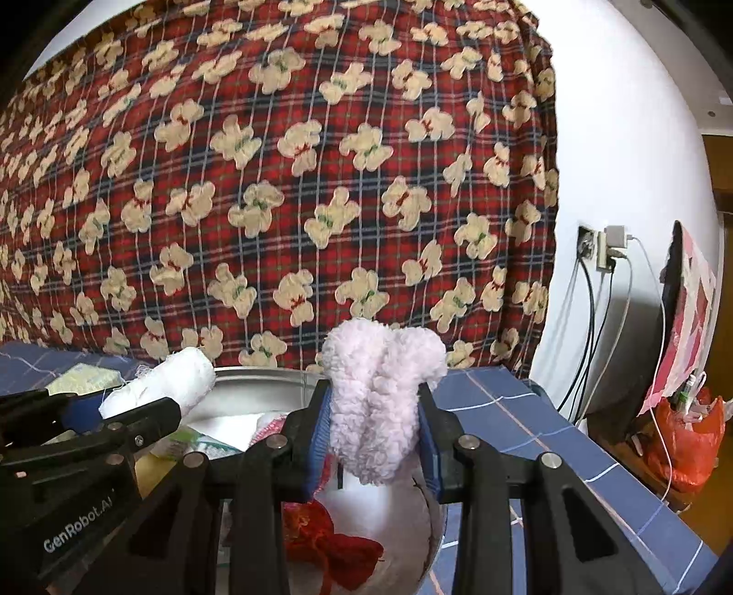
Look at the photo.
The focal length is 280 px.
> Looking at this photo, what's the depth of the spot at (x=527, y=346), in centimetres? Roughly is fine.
46 centimetres
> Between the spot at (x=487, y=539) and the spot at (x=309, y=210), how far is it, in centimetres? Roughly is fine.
38 centimetres
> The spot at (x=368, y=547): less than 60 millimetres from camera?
no
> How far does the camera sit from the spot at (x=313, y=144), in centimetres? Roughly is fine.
32 centimetres
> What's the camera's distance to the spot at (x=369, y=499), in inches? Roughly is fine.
8 inches
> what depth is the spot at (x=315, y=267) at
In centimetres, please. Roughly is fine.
38 centimetres
